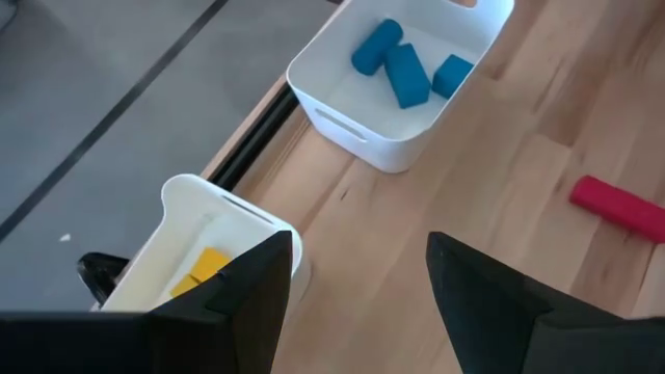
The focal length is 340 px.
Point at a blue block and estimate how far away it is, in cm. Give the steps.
Position in the image: (368, 57)
Edges: (357, 70), (397, 24)
Size in pixels = √((397 − 357)² + (70 − 24)²) = 61 px
True size ≈ 6.9 cm
Distance from the camera = focal length × true size ÷ size in pixels = 340 × 6.9 ÷ 61 = 38.5 cm
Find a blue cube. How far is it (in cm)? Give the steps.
Position in the image: (451, 73)
Edges: (439, 67), (460, 83)
Size in pixels = √((460 − 439)² + (83 − 67)²) = 26 px
True size ≈ 2.7 cm
Distance from the camera = focal length × true size ÷ size in pixels = 340 × 2.7 ÷ 26 = 35.3 cm
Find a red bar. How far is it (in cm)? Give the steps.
Position in the image: (613, 203)
Edges: (615, 222), (629, 193)
Size in pixels = √((629 − 615)² + (222 − 193)²) = 32 px
True size ≈ 2.8 cm
Distance from the camera = focal length × true size ÷ size in pixels = 340 × 2.8 ÷ 32 = 29.7 cm
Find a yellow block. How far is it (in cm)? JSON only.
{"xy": [213, 260], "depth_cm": 31.9}
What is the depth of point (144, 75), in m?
1.779
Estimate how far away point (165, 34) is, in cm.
188.8
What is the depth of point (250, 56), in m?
1.724
